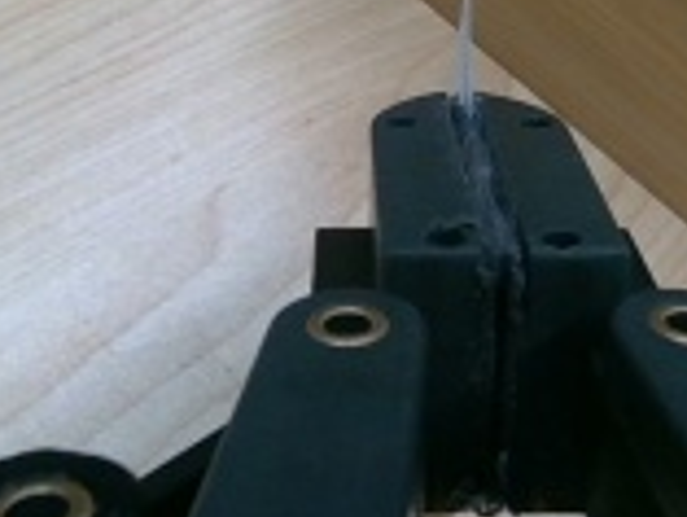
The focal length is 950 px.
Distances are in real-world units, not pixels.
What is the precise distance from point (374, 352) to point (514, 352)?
0.057 ft

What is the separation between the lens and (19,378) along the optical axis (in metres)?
0.172

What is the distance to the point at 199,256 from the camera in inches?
7.44

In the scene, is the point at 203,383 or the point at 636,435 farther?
the point at 203,383

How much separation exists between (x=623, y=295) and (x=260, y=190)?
0.125 meters

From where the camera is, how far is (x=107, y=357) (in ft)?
0.577

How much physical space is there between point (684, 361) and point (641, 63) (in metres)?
0.140

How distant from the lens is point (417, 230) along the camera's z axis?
88mm

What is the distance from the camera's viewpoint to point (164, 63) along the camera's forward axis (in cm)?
21.3

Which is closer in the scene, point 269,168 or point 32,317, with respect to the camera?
point 32,317

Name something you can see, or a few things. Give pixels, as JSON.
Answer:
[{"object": "sachet", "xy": [466, 41]}]

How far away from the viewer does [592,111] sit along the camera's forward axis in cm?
21.3

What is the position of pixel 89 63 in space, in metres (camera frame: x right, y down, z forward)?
(-0.056, -0.043, 0.210)

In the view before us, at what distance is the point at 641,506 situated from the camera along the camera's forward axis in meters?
0.077

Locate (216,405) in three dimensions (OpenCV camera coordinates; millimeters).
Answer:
(-23, 26, 175)

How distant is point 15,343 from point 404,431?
0.128 m

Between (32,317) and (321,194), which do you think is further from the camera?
(321,194)

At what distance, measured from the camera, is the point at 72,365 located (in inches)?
6.86
